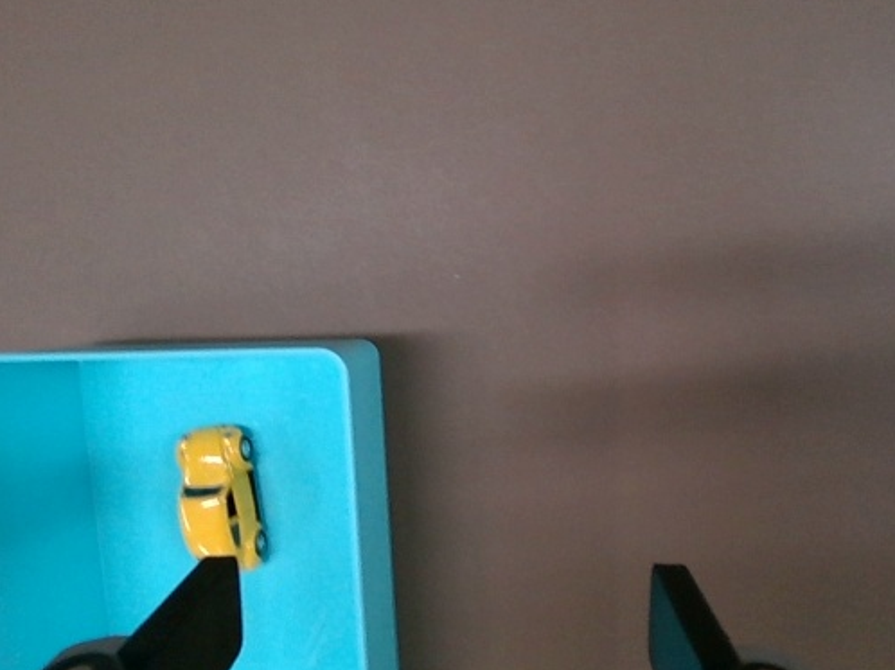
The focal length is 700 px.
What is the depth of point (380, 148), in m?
0.452
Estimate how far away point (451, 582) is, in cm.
49.2
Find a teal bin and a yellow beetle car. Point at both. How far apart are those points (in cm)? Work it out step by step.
Teal bin: pixel (63, 439), depth: about 48.2 cm
Yellow beetle car: pixel (220, 516), depth: about 46.3 cm
Difference in the image plane: about 12.7 cm
Depth difference = 48.2 - 46.3 = 1.9 cm
Total distance = sqrt(difference in the image plane^2 + depth difference^2) = sqrt(12.7^2 + 1.9^2) = 12.8 cm
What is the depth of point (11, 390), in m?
0.440
